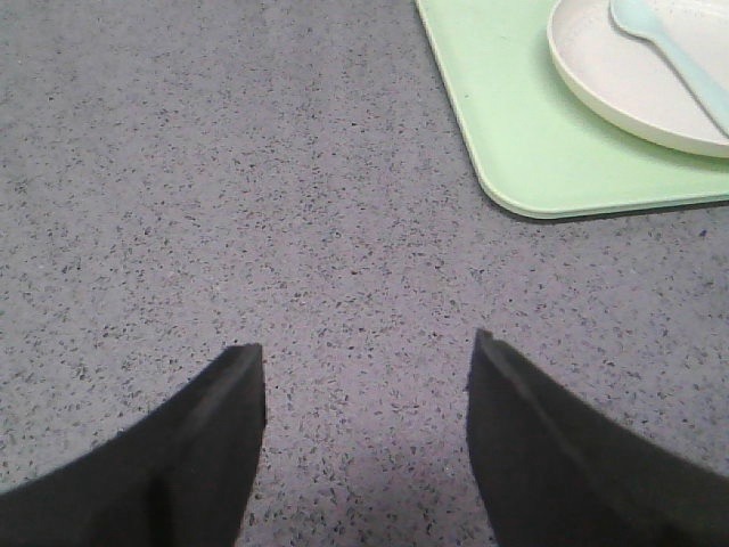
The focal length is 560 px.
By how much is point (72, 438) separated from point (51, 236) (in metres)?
0.119

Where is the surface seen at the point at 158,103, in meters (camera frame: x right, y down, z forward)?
(-0.139, -0.097, 0.377)

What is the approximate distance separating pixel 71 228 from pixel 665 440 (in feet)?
1.028

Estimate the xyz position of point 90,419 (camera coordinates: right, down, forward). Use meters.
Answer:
(-0.119, 0.075, 0.245)

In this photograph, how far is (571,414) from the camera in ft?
0.277

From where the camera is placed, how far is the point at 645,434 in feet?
0.800

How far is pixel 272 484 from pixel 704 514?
0.196 meters

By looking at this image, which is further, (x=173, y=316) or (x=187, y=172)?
(x=187, y=172)

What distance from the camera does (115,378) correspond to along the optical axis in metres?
0.256

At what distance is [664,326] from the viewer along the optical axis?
0.276m

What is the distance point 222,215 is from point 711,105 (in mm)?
317

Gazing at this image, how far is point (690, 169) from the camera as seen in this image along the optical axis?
13.37 inches

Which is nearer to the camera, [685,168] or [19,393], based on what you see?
[19,393]

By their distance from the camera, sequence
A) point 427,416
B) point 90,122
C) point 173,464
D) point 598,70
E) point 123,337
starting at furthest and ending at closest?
1. point 598,70
2. point 90,122
3. point 123,337
4. point 427,416
5. point 173,464

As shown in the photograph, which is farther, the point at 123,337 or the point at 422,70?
the point at 422,70

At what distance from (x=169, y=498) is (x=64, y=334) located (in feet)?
0.755

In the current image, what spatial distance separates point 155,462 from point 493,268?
0.244m

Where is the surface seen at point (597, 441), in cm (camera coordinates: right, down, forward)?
(3.2, 2.6, 7.7)

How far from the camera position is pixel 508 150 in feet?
1.147

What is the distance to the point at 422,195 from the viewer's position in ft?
1.075

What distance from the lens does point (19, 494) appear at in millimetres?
67

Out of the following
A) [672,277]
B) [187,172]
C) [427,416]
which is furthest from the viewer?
[187,172]

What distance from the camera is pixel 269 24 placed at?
1.437 feet
